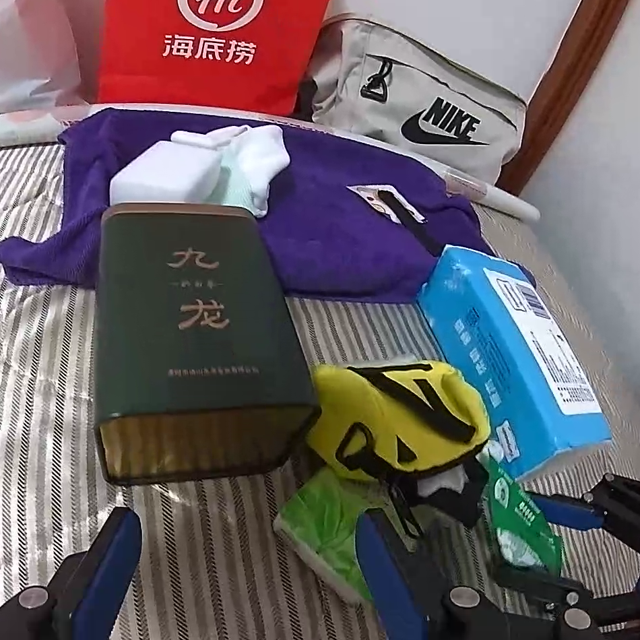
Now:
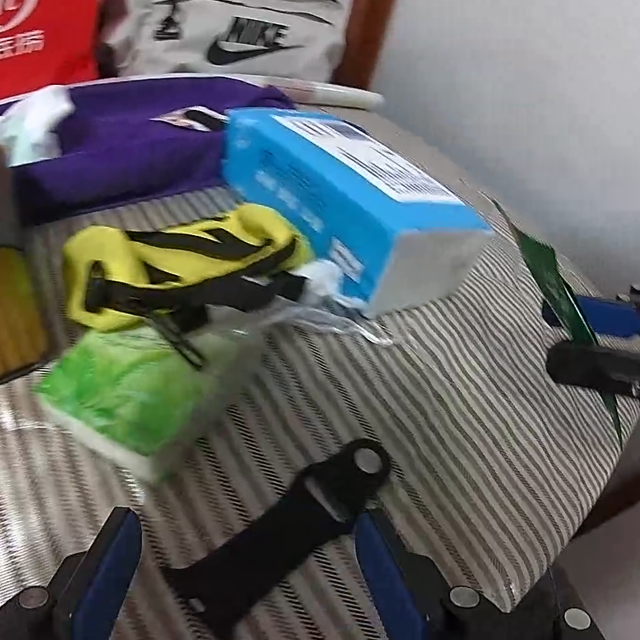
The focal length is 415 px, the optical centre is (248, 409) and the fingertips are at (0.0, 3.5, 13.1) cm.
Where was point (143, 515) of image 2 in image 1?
[331, 625]
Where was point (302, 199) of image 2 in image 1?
[490, 370]
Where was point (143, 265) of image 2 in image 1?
[395, 438]
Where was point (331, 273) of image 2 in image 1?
[497, 455]
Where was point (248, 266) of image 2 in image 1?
[459, 456]
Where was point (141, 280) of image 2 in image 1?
[395, 458]
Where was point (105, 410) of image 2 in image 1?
[345, 555]
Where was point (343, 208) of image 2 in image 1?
[522, 401]
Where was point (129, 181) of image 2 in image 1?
[346, 284]
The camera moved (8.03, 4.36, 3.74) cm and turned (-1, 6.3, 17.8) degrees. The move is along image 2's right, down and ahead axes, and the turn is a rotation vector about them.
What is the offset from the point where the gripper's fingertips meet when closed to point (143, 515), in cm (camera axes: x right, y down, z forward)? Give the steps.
Same point in image 1: (331, 625)
Lens distortion: too large to triangulate
Depth ≈ 13.2 cm
Right of the camera ≈ -3.5 cm
Down from the camera ≈ 3.5 cm
From the fingertips = (right, down, depth) - fingertips = (-3.5, 3.5, 13.2) - (0.0, 3.5, 13.1) = (-3.5, 0.0, 0.1) cm
Is that point where the fingertips would close? maybe
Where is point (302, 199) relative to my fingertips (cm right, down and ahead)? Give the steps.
Same point in image 1: (490, 370)
Lens distortion: too large to triangulate
Depth ≈ 19.6 cm
Right of the camera ≈ 2.9 cm
Down from the camera ≈ -11.0 cm
From the fingertips = (right, down, depth) - fingertips = (2.9, -11.0, 19.6) - (0.0, 3.5, 13.1) = (2.9, -14.5, 6.5) cm
Is that point where the fingertips would close? no
